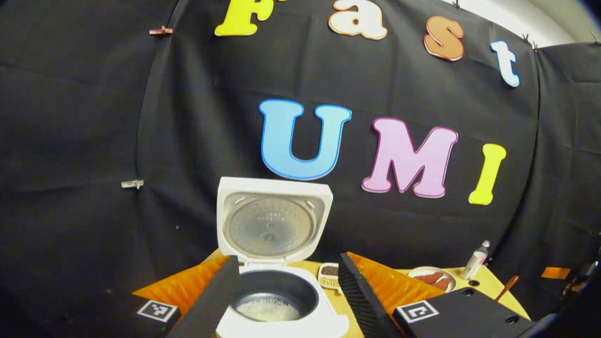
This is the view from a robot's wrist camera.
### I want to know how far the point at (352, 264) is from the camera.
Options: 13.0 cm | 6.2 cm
13.0 cm

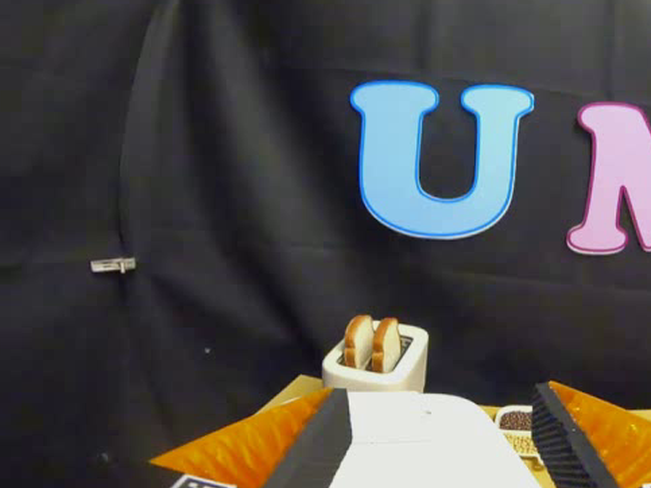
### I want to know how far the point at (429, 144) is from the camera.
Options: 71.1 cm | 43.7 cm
71.1 cm

